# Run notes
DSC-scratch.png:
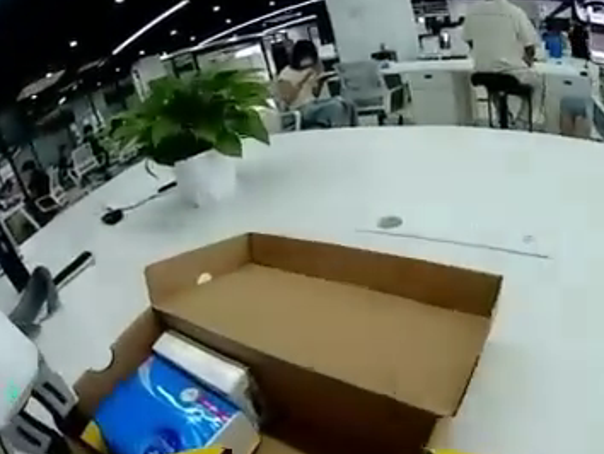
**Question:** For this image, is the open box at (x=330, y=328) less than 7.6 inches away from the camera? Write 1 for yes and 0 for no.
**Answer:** 0

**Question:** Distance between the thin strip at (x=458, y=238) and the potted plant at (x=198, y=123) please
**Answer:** around 21.2 inches

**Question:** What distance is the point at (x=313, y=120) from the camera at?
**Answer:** around 117.6 inches

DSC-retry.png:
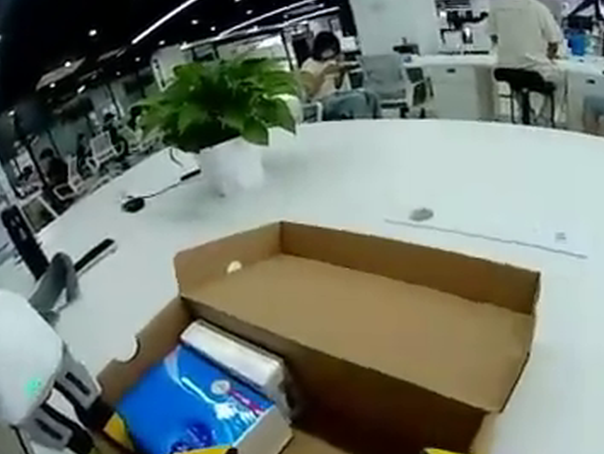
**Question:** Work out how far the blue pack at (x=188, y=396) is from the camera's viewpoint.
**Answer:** around 10.0 inches

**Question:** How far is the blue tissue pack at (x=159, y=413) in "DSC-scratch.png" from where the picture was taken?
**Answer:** around 9.7 inches

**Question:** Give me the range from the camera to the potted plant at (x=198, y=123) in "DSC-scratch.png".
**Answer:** around 27.7 inches

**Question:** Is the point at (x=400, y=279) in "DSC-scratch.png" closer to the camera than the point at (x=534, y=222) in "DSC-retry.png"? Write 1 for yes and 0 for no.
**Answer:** 1

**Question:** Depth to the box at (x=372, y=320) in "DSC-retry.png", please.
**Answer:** around 10.7 inches

